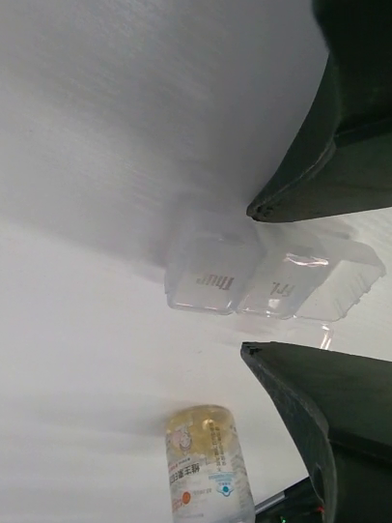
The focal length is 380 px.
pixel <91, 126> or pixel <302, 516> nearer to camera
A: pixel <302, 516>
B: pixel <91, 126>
B
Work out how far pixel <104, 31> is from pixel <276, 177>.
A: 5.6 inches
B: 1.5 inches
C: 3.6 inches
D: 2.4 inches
D
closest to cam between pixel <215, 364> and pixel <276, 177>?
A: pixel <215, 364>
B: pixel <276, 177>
B
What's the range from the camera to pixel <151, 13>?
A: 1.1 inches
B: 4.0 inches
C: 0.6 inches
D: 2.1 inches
B
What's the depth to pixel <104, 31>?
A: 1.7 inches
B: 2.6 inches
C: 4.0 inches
C
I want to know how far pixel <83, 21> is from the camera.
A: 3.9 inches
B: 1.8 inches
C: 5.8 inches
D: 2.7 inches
A
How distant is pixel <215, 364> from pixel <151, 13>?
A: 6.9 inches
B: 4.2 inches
A
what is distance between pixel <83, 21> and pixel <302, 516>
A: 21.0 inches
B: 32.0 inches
A
